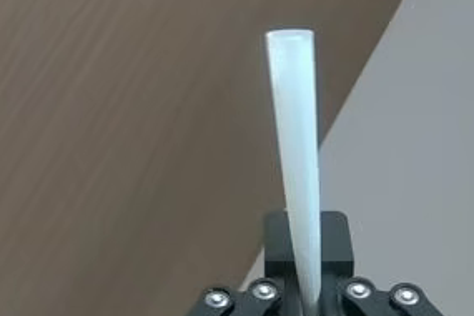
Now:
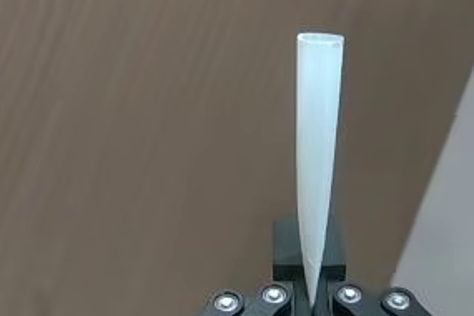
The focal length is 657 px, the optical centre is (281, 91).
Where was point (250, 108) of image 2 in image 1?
[126, 99]
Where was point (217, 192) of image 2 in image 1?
[74, 183]
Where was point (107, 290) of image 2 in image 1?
out of view
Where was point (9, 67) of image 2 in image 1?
out of view
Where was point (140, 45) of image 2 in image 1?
[20, 7]
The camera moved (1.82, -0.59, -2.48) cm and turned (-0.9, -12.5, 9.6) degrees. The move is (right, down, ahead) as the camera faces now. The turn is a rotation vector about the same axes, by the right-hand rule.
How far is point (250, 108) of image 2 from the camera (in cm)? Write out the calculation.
Same point in image 1: (126, 99)
Lens distortion: small
Corrected for the turn = (126, 99) rotated by (0.9, 12.5, -9.6) degrees = (274, 102)
Disparity in x = 274 − 250 = 24 px
Pixels from centre = 274 − 281 = -7 px
Depth = (focal length × move right − pixels from centre × move ahead) ÷ disparity = (657 × 1.82 − (-7) × (-2.48)) ÷ 24 = (1195.74 − 17.36) ÷ 24 = 1178.38 ÷ 24 = 49.1 cm
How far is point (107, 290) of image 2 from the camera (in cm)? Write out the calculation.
Same point in image 1: out of view, so can't triangulate
Estimated depth ≈ 44.9 cm
